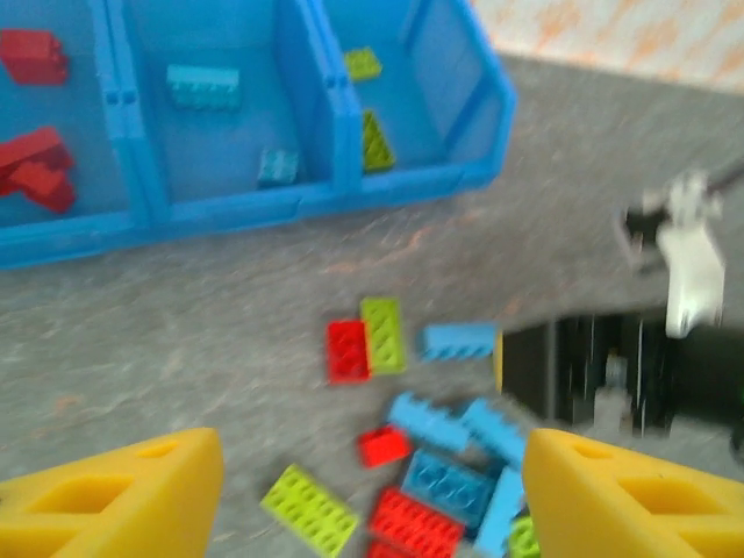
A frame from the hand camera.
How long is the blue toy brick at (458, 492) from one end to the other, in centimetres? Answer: 6.4 centimetres
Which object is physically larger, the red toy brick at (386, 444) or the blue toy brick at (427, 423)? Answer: The blue toy brick
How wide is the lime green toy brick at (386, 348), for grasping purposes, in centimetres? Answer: 3.0 centimetres
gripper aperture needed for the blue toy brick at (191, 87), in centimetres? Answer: 3.7 centimetres
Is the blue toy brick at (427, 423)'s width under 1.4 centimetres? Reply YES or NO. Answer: NO
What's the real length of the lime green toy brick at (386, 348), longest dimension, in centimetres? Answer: 6.4 centimetres
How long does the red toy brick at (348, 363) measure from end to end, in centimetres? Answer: 5.0 centimetres
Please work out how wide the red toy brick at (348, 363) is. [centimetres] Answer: 3.1 centimetres
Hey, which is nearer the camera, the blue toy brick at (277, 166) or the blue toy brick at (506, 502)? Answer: The blue toy brick at (506, 502)
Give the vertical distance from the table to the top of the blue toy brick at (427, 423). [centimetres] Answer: 3.3 centimetres
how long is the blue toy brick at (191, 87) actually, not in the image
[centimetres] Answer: 6.2 centimetres
